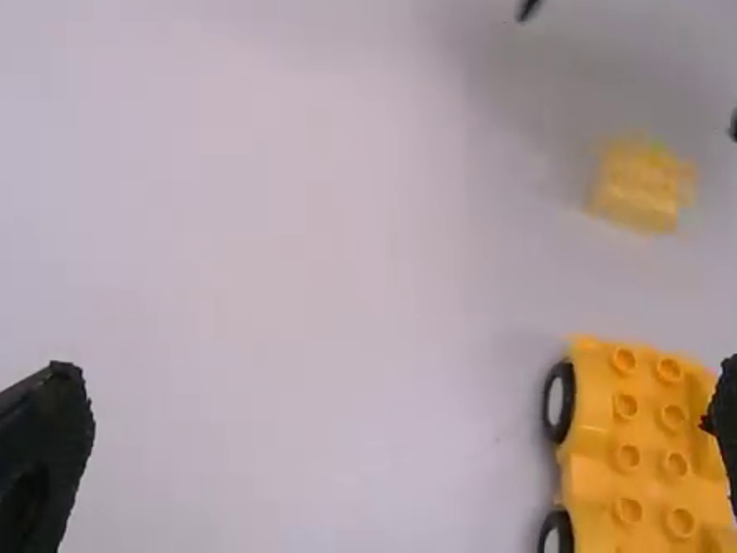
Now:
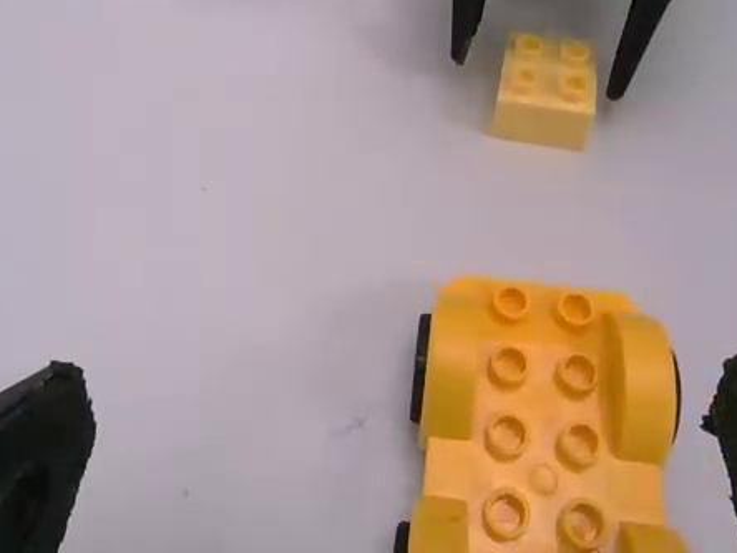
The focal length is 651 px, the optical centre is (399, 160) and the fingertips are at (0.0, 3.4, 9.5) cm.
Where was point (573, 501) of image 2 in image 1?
[672, 506]
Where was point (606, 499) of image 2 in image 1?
[694, 506]
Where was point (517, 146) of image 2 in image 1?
[614, 232]
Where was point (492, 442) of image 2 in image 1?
[616, 461]
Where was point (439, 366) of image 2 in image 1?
[581, 402]
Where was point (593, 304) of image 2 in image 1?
[681, 367]
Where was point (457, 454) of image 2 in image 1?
[592, 467]
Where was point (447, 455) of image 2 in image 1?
[585, 469]
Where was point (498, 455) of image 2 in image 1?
[621, 470]
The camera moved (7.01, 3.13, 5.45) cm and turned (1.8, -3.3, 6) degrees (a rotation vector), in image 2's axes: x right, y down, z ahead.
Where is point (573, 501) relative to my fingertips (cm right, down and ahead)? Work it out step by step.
In image 1: (672, 506)
Lens distortion: small
Without the rotation = (672, 506) rotated by (-1.8, 3.3, -6) degrees = (760, 509)
Shift in x = 760 - 573 = 187 px
Pixels from centre = 760 - 399 = 361 px
Depth = (focal length · move right - pixels from centre · move ahead) / shift = (651 · 7.01 - 361 · 5.45) / 187 = (4563.51 - 1967.45) / 187 = 2596.06 / 187 = 13.9 cm
Right of the camera = (x - centre x) · depth / focal length = (573 - 399) · 13.9 / 651 = 3.7 cm
Down from the camera = (y - centre y) · depth / focal length = (501 - 160) · 13.9 / 651 = 7.3 cm
Offset = (right, down, depth) - fingertips = (3.7, 7.3, 13.9) - (0.0, 3.4, 9.5) = (3.7, 3.9, 4.4) cm
Between the fingers? no
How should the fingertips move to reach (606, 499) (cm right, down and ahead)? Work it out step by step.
In image 1: (694, 506)
Lens distortion: small
Without the rotation = (694, 506) rotated by (-1.8, 3.3, -6) degrees = (784, 507)
Shift in x = 784 - 606 = 178 px
Pixels from centre = 784 - 399 = 385 px
Depth = (focal length · move right - pixels from centre · move ahead) / shift = (651 · 7.01 - 385 · 5.45) / 178 = (4563.51 - 2098.25) / 178 = 2465.26 / 178 = 13.8 cm
Right of the camera = (x - centre x) · depth / focal length = (606 - 399) · 13.8 / 651 = 4.4 cm
Down from the camera = (y - centre y) · depth / focal length = (499 - 160) · 13.8 / 651 = 7.2 cm
Offset = (right, down, depth) - fingertips = (4.4, 7.2, 13.8) - (0.0, 3.4, 9.5) = (4.4, 3.8, 4.3) cm
Between the fingers? no
